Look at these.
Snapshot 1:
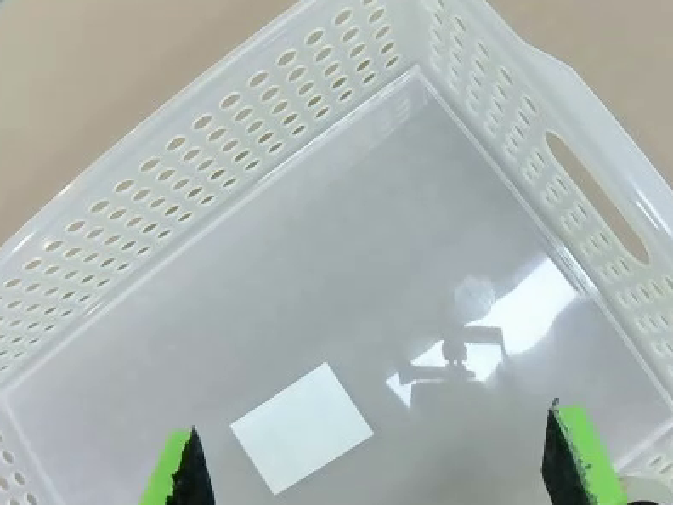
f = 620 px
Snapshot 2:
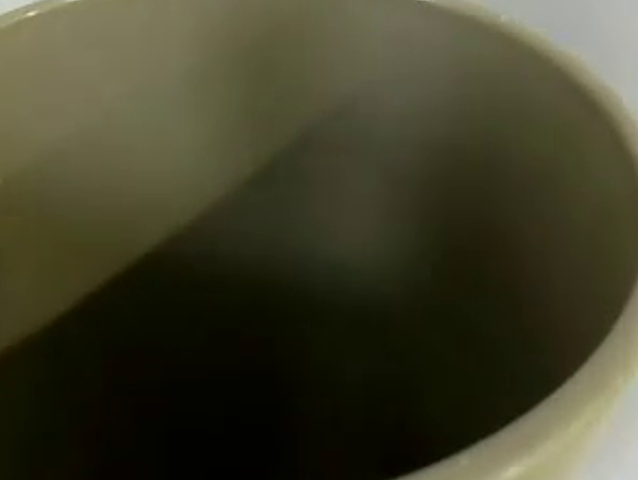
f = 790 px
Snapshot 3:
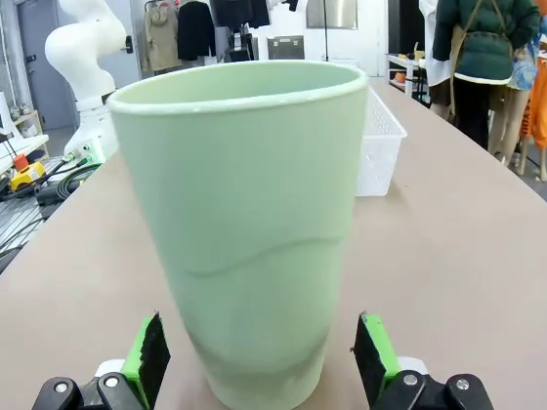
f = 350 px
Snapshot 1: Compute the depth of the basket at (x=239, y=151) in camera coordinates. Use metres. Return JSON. {"estimate_m": 0.231}
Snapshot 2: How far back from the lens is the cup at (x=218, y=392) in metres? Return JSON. {"estimate_m": 0.131}
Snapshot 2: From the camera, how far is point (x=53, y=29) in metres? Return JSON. {"estimate_m": 0.094}
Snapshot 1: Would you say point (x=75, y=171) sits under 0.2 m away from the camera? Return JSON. {"estimate": false}
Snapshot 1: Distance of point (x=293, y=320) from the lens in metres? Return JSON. {"estimate_m": 0.249}
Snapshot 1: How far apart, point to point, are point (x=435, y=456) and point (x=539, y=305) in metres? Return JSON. {"estimate_m": 0.072}
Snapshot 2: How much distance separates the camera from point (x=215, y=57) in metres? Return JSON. {"estimate_m": 0.102}
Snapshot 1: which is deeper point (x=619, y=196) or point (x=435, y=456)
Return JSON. {"estimate": "point (x=435, y=456)"}
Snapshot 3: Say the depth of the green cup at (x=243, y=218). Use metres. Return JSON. {"estimate_m": 0.092}
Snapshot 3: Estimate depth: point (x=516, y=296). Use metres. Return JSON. {"estimate_m": 0.221}
